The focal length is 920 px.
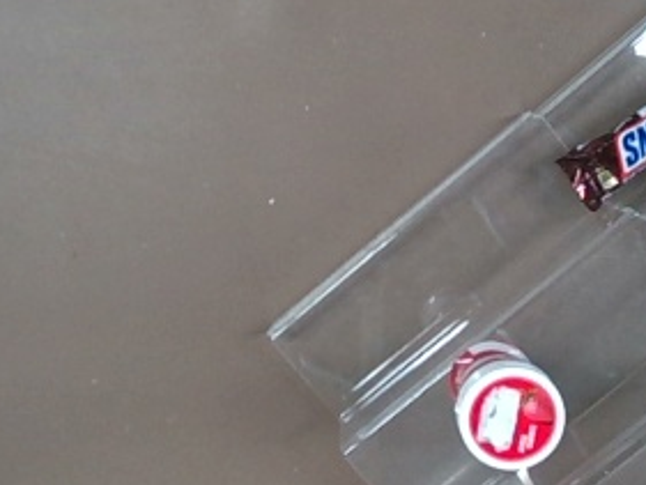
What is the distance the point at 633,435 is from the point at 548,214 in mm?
156

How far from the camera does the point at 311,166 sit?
0.599m

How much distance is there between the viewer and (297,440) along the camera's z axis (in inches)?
24.07

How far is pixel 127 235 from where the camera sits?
24.05 inches

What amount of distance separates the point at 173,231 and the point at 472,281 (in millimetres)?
199

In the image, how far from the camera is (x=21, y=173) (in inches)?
24.17

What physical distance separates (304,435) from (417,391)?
0.085 m

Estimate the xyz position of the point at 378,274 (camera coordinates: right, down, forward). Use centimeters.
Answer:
(3.6, 2.1, 59.9)

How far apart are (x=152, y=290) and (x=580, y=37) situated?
1.060 feet

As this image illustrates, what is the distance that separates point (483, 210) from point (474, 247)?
25 millimetres

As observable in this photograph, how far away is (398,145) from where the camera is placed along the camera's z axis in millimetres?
594

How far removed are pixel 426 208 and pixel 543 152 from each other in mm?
83

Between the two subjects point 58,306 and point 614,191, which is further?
point 58,306

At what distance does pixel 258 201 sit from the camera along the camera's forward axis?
603mm

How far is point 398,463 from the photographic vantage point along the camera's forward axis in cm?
58.8

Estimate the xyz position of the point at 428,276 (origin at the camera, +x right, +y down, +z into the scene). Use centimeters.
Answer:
(6.9, 2.3, 59.5)

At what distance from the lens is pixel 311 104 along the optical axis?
0.596 meters

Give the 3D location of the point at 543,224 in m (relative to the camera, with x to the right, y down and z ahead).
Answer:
(0.144, -0.012, 0.590)

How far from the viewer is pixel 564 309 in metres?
0.591
